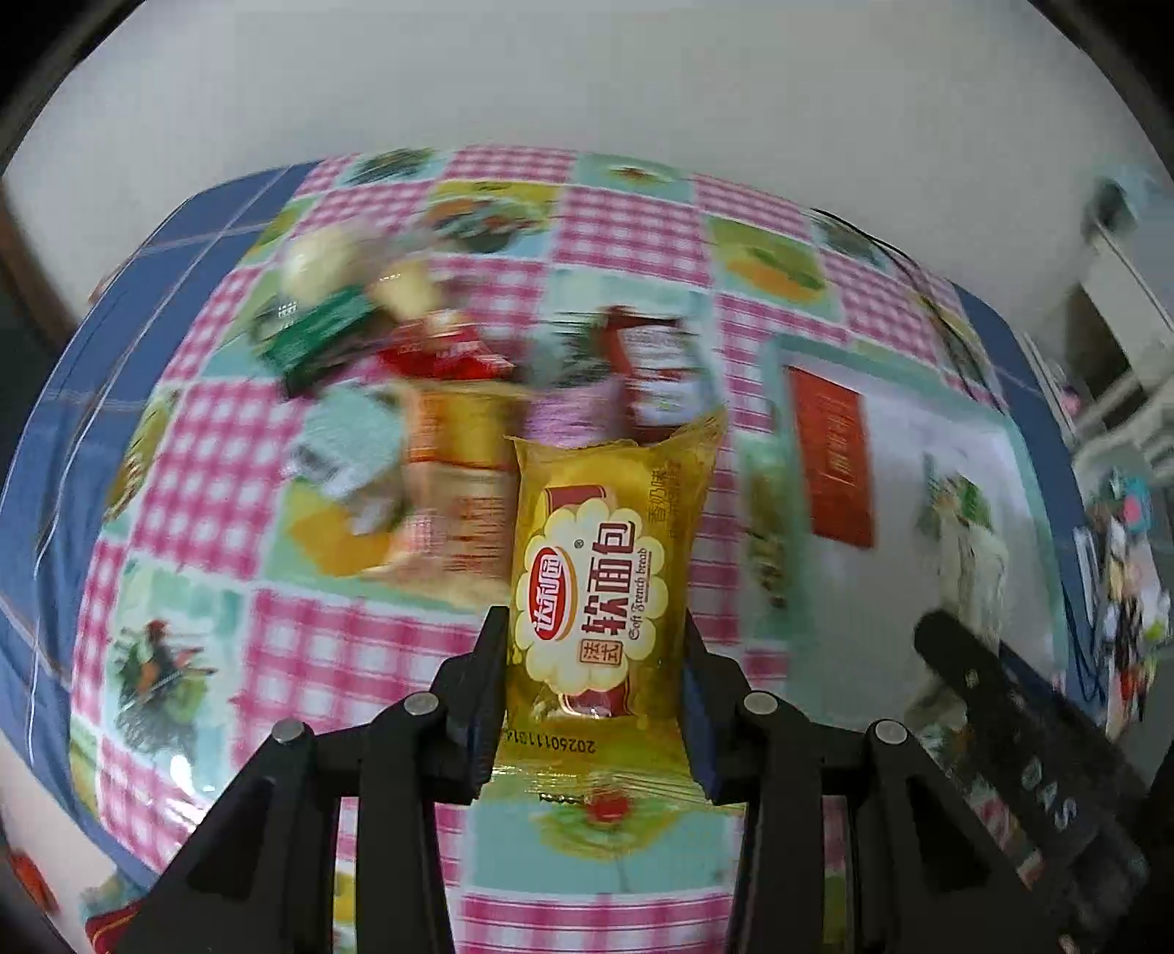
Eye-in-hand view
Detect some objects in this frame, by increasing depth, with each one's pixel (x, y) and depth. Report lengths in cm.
- red candy wrapper: [460, 354]; 19.1 cm
- purple wrapped snack: [585, 415]; 19.8 cm
- green box: [295, 352]; 21.1 cm
- white round object: [318, 263]; 22.3 cm
- red packet: [832, 437]; 24.5 cm

